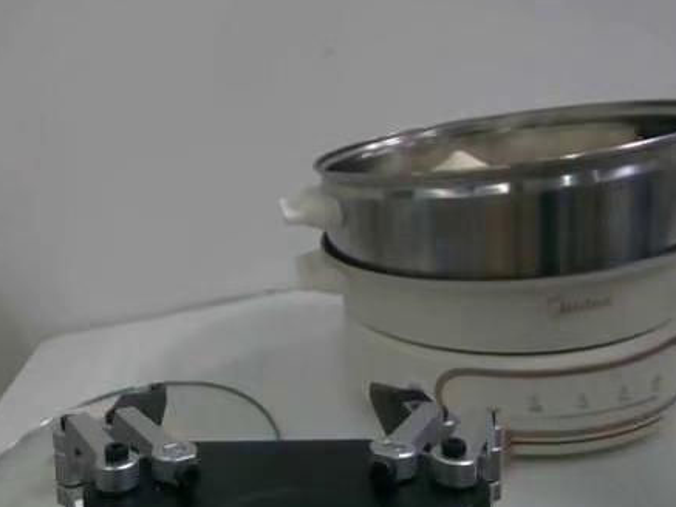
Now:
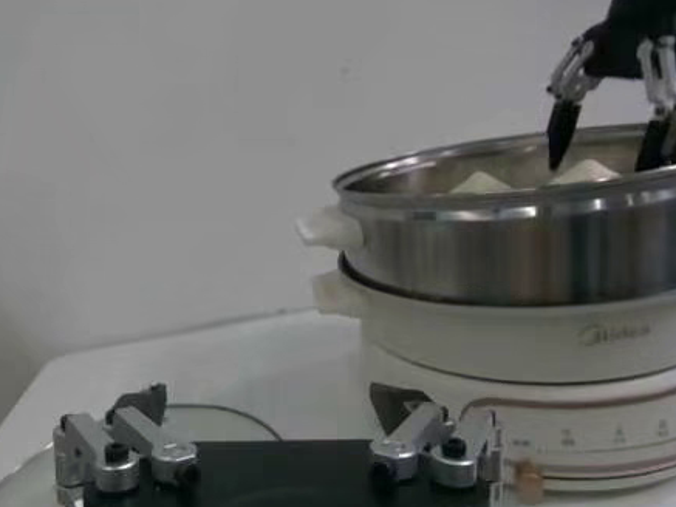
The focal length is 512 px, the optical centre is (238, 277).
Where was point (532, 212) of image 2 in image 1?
[505, 189]
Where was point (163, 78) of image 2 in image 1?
[150, 59]
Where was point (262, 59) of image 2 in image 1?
[248, 40]
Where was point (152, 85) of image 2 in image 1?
[139, 67]
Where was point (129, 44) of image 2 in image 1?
[115, 25]
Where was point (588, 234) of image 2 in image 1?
[558, 209]
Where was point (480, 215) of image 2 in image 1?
[455, 193]
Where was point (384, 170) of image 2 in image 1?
[366, 151]
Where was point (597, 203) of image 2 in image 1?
[566, 179]
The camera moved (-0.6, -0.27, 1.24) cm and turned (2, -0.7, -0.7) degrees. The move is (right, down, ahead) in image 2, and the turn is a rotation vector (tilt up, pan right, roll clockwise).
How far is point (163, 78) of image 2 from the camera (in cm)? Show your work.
In image 1: (150, 59)
Lens distortion: small
With the camera's turn undone = (150, 59) rotated by (-2, 0.7, 0.7) degrees = (160, 79)
Shift in x = 160 − 163 = -3 px, too small to triangulate
Estimated depth ≈ 67.4 cm
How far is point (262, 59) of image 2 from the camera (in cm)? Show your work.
In image 1: (248, 40)
Lens distortion: small
With the camera's turn undone = (248, 40) rotated by (-2, 0.7, 0.7) degrees = (257, 61)
Shift in x = 257 − 262 = -5 px, too small to triangulate
Estimated depth ≈ 67.0 cm
